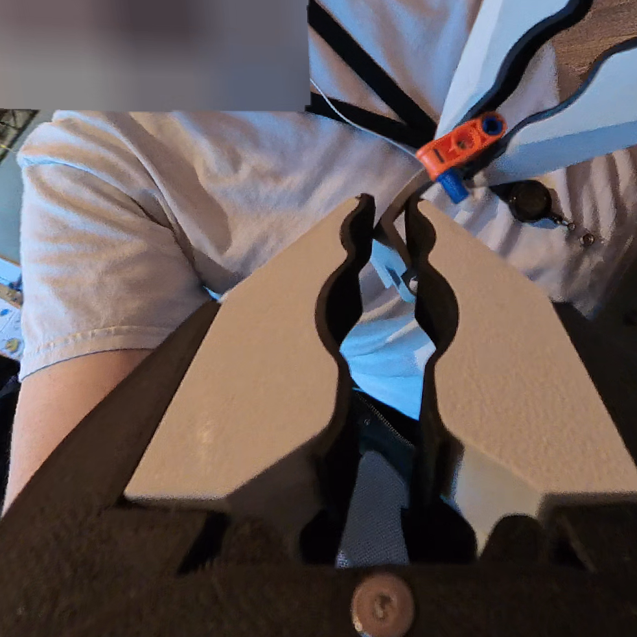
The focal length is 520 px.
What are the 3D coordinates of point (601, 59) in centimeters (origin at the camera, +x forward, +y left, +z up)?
(9.8, -6.1, 5.6)

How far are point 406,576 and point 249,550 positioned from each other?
18mm

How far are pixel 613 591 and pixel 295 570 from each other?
3.2 cm

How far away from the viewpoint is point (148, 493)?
2.83 inches

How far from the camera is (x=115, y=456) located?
0.077m

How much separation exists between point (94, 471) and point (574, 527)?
0.196ft

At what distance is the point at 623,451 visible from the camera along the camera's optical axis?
6.7cm

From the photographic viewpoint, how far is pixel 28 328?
350 millimetres

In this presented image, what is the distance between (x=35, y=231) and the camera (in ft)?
1.195

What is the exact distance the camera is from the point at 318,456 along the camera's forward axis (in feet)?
0.242

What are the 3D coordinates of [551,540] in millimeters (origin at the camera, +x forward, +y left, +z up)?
(63, -28, -26)

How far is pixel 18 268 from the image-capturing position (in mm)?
5027

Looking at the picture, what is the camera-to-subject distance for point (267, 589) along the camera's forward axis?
2.25 inches

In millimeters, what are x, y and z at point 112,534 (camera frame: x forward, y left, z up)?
(68, 22, -24)

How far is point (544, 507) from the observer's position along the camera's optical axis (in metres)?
0.064
